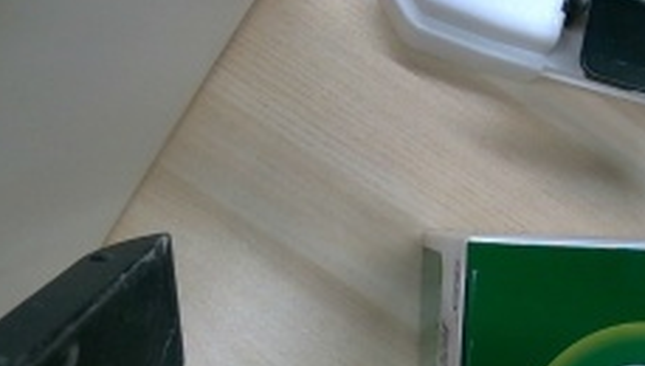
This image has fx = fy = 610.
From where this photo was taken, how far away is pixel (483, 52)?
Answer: 18.2 cm.
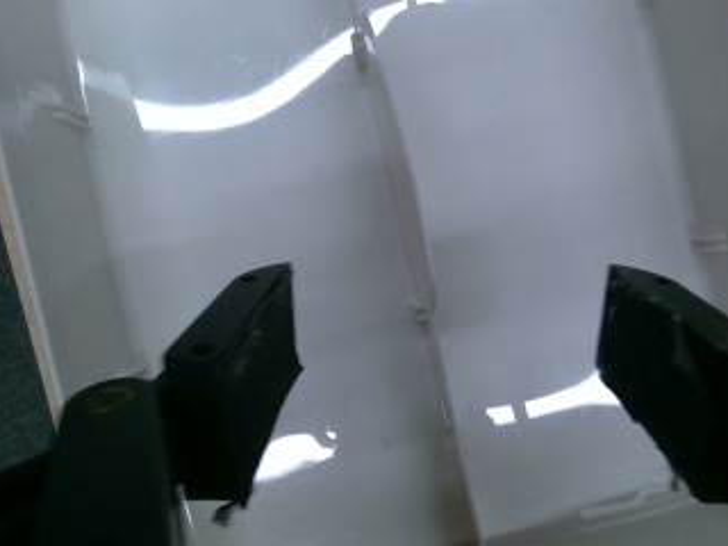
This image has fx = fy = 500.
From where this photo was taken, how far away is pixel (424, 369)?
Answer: 24.8 cm.
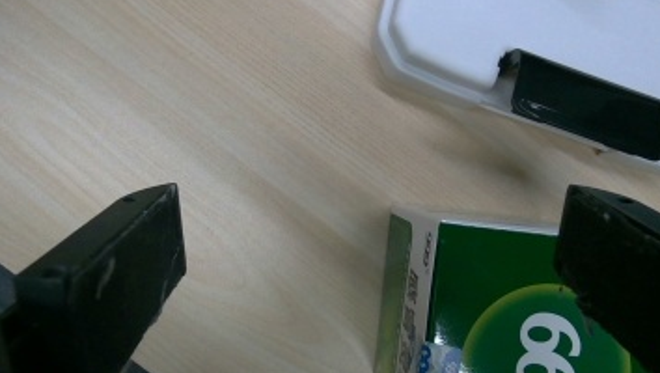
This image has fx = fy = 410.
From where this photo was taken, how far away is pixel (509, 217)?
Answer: 20.1 cm.
